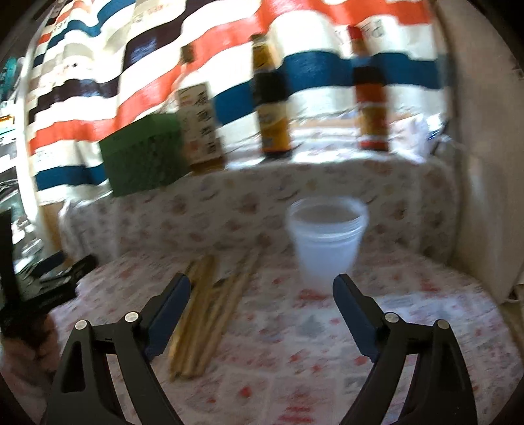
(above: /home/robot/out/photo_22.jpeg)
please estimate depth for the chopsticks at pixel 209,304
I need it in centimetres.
25.1 cm

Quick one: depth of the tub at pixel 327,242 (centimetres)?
20.2 cm

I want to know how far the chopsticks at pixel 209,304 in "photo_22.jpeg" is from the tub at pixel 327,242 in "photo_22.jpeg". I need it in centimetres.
17.4 cm

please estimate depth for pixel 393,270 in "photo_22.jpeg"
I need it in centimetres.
24.9 cm

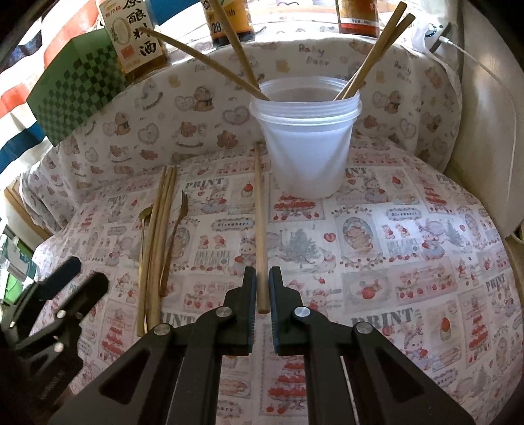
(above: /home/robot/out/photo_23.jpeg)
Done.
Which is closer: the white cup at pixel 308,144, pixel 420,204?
the white cup at pixel 308,144

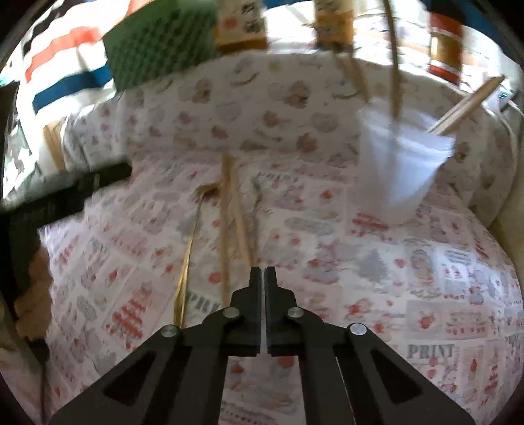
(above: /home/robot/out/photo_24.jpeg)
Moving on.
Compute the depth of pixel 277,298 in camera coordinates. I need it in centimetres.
8.9 cm

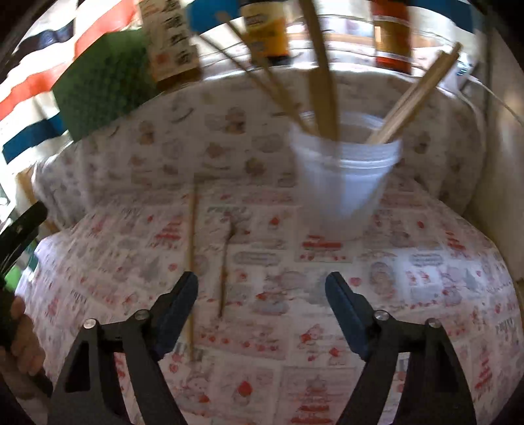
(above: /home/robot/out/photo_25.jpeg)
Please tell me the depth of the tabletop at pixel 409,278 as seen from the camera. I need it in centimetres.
14.4 cm

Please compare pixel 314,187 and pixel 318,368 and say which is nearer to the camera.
pixel 318,368

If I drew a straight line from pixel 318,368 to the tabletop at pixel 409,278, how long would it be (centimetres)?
11.5 cm

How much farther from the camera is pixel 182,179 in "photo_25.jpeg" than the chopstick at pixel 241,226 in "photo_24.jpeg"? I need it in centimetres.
10.6 cm

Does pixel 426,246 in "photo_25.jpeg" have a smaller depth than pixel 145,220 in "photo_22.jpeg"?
yes

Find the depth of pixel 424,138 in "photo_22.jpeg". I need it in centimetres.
25.0 cm

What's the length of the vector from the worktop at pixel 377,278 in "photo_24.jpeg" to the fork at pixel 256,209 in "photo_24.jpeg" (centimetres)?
13.2 cm

